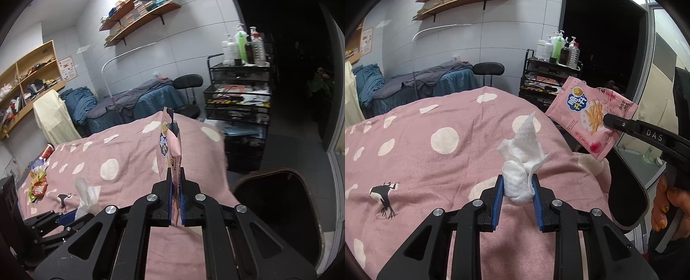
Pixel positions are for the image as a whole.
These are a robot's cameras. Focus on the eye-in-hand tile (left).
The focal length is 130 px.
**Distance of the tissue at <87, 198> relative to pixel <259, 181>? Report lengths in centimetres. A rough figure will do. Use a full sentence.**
The vector from pixel <259, 181> to the tissue at <87, 198> has a length of 34cm.

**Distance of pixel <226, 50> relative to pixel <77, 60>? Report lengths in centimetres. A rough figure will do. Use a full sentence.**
The vector from pixel <77, 60> to pixel <226, 50> has a length of 314cm.

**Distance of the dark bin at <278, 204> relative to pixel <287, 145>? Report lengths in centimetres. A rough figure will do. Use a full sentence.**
The vector from pixel <287, 145> to the dark bin at <278, 204> has a length of 116cm.

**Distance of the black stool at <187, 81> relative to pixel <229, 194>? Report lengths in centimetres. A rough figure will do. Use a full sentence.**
The vector from pixel <229, 194> to the black stool at <187, 81> has a length of 115cm.

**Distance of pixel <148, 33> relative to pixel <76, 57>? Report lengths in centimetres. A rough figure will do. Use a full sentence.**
The vector from pixel <76, 57> to pixel <148, 33> has a length of 222cm.

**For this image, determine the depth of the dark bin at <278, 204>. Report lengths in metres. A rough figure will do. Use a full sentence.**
The dark bin at <278, 204> lies at roughly 0.27m from the camera.

